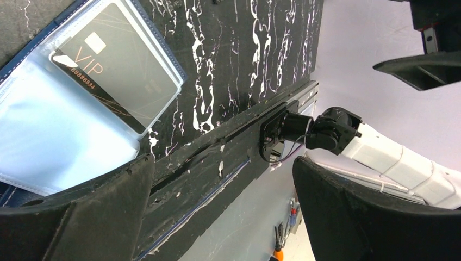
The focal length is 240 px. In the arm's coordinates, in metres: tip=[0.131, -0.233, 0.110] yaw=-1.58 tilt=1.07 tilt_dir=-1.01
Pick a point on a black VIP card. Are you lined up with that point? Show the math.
Black VIP card: at (117, 68)
Going straight down, the gripper lands at: (135, 132)
Error right in the image ≈ -0.009 m
Error up in the image ≈ 0.053 m
Image right, in the arm's axes = (cos(yaw), sin(yaw)) = (cos(-1.58), sin(-1.58)) = (-0.009, -1.000)
Image up, in the arm's axes = (-sin(yaw), cos(yaw)) = (1.000, -0.009)
Move = error right × image right + error up × image up = -0.009 × (-0.009, -1.000) + 0.053 × (1.000, -0.009) = (0.053, 0.009) m
Goal = tip + move = (0.131, -0.233) + (0.053, 0.009) = (0.184, -0.224) m
Length of the move = √(0.053² + 0.009²) = 0.054 m
Lined up (within 0.02 m)? 0.054 ≥ 0.02, so no
